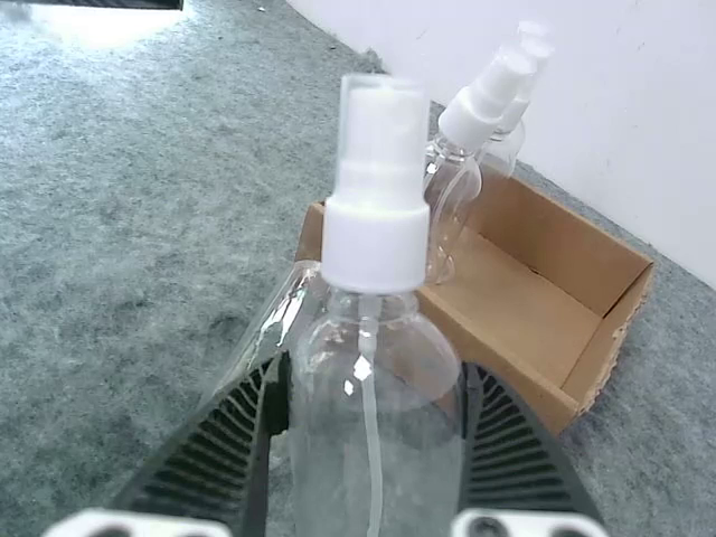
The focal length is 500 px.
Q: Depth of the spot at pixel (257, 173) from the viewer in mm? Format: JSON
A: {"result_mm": 384}
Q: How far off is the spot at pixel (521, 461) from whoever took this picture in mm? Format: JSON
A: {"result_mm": 93}
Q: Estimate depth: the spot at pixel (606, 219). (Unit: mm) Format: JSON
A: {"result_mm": 507}
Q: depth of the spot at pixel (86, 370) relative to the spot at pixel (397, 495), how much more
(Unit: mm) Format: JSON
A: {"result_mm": 114}
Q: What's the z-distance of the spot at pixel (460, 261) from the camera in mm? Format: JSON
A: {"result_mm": 388}
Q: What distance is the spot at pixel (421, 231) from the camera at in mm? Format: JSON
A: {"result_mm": 109}
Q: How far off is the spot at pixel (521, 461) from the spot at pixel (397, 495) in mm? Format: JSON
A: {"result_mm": 40}
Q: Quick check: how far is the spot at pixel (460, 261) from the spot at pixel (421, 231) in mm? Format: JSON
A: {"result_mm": 285}
